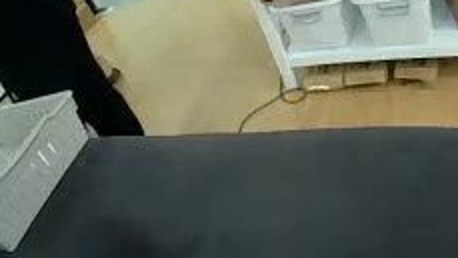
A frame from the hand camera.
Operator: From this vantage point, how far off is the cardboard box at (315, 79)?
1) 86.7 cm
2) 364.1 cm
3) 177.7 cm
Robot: 3) 177.7 cm
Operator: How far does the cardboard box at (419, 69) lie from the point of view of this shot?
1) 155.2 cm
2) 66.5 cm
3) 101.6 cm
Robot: 1) 155.2 cm
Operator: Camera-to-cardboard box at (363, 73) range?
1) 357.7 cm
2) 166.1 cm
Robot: 2) 166.1 cm
